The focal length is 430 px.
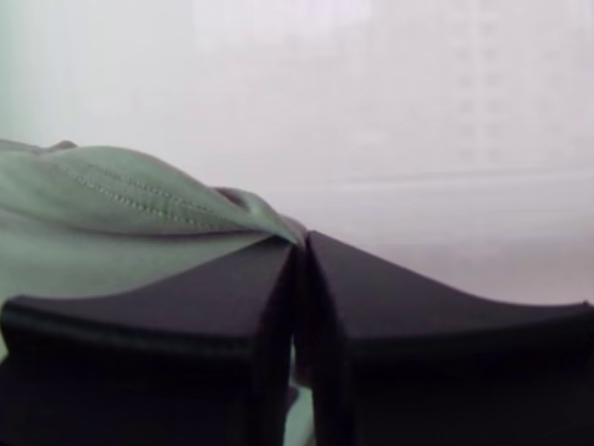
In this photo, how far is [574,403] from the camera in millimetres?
37

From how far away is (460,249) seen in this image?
617mm

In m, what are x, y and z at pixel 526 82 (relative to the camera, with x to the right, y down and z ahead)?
(0.313, -0.177, 0.499)

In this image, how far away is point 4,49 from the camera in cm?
67.3

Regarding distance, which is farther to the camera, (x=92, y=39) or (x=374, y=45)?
(x=92, y=39)

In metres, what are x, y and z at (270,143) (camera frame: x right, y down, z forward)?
(-0.038, -0.116, 0.620)

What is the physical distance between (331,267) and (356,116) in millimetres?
528

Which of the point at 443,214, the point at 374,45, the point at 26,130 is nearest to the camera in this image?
the point at 374,45

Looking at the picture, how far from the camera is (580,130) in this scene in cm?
50.3

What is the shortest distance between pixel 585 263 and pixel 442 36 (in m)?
0.429

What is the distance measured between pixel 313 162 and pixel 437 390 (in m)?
0.582

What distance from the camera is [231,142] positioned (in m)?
0.635

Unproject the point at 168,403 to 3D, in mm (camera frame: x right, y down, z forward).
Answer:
(-13, 20, 41)

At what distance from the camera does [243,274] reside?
0.070 m

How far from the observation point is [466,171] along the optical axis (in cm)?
56.9

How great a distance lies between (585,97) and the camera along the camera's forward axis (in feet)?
1.587

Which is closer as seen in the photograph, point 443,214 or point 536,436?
point 536,436

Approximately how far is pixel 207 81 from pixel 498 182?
0.454 metres

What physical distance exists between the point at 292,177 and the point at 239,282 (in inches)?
22.56

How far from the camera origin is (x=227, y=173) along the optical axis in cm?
65.6

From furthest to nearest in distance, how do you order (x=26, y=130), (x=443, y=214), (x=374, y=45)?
(x=26, y=130) → (x=443, y=214) → (x=374, y=45)

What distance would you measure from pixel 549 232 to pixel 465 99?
0.818 feet

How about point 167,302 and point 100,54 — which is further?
point 100,54
